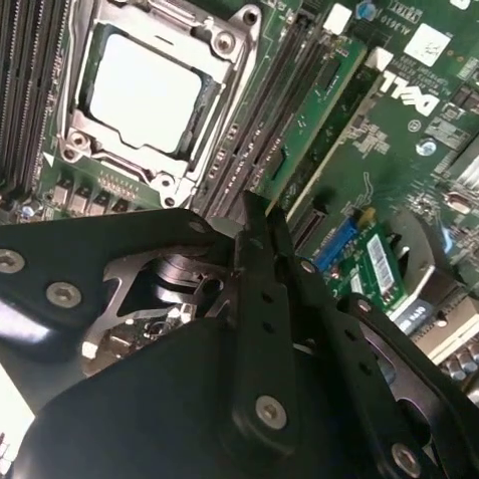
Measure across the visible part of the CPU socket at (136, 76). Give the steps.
Actual size: about 6.9 cm
Edge pixels: (82, 55), (231, 114)
Size in the image = sqrt((231 - 82)^2 + (114 - 55)^2) = 160 px
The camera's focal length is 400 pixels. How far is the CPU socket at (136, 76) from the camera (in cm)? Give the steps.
Depth = focal length * actual size / size in the image = 400 * 6.9 / 160 = 17.2 cm
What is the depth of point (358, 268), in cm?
17.1
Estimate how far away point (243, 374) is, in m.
0.07
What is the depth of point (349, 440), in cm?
7.3
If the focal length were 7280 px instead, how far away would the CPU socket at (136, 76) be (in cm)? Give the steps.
Depth = focal length * actual size / size in the image = 7280 * 6.9 / 160 = 313.9 cm
